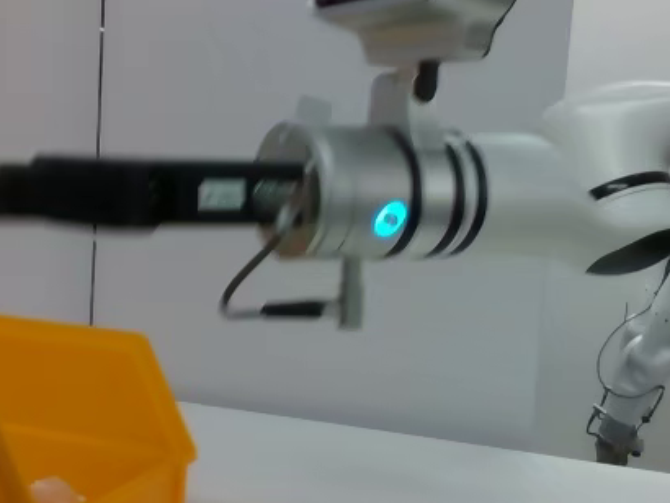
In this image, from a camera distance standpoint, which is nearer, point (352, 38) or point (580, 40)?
point (352, 38)

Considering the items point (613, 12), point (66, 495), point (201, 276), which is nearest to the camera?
point (66, 495)

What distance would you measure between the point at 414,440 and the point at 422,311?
110 millimetres

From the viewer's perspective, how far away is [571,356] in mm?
2485

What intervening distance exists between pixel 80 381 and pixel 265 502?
0.536 ft

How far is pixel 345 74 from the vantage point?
0.837 meters

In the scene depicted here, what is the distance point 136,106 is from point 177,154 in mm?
56

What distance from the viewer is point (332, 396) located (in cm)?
86.0

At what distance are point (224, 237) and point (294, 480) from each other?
0.265 m

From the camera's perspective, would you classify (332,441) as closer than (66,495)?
No

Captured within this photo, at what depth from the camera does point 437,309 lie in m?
0.836

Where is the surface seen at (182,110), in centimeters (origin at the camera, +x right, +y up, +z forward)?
(-13.3, 12.3, 86.7)

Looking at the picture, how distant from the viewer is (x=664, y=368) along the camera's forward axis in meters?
1.913

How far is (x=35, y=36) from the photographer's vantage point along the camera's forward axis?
0.829 metres

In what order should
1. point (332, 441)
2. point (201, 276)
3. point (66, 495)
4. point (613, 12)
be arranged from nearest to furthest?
point (66, 495) → point (332, 441) → point (201, 276) → point (613, 12)

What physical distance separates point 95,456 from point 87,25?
0.459 meters

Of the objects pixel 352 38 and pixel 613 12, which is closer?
pixel 352 38

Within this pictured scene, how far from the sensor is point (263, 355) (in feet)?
2.853

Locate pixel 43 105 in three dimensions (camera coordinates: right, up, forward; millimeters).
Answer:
(-246, 123, 838)

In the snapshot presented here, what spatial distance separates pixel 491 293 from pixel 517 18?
221 mm

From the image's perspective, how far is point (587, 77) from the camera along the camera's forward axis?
7.982 feet

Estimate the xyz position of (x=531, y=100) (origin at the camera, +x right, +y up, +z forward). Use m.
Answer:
(0.157, 0.121, 0.811)

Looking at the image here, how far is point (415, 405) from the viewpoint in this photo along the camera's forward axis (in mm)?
845
